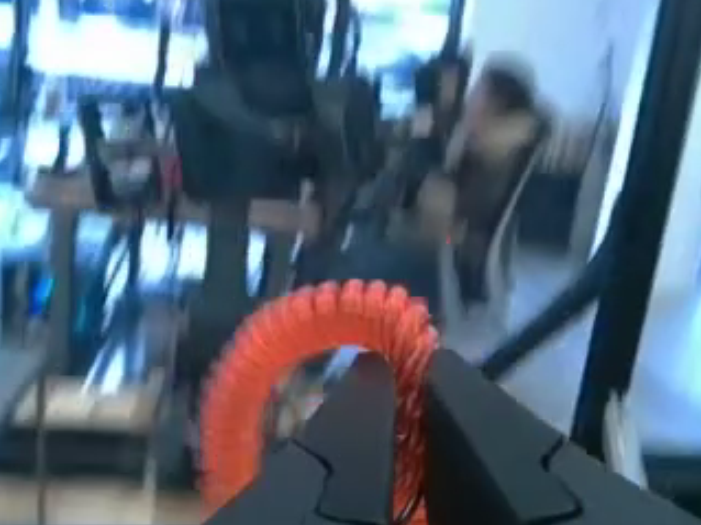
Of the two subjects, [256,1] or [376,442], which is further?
[256,1]

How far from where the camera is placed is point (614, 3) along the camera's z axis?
4.239m

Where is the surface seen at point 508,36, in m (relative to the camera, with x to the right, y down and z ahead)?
(0.940, -1.349, 4.235)

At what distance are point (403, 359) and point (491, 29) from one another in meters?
4.426

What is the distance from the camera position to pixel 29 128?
13.013ft

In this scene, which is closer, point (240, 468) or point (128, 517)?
point (240, 468)

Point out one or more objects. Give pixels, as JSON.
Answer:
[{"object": "red coiled band", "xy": [302, 405]}]

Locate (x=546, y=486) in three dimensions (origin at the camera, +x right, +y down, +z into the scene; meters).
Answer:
(0.018, 0.020, 0.065)

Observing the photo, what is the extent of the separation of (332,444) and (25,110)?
14.361 ft

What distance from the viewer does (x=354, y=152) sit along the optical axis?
391 millimetres

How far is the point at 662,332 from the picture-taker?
3644mm

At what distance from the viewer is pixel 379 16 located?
4.241 metres

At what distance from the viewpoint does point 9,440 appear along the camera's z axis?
650 mm

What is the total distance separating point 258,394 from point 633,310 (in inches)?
24.21

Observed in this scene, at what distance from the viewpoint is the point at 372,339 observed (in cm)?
10.6

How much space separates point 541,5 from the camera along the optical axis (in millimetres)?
4216

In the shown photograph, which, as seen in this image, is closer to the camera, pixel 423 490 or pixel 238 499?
pixel 238 499

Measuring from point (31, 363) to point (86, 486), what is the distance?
0.575 ft
